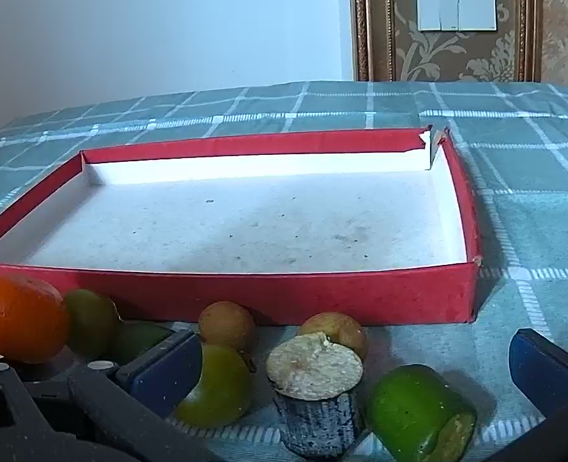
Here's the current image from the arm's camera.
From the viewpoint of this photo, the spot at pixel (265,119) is 54.6 cm away.
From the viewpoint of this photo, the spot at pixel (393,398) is 15.1 cm away.
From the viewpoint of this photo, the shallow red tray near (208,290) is 22.2 cm away.
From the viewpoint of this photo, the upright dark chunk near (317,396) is 15.2 cm away.
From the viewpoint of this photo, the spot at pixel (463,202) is 26.1 cm away.
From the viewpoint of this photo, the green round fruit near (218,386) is 17.0 cm away.
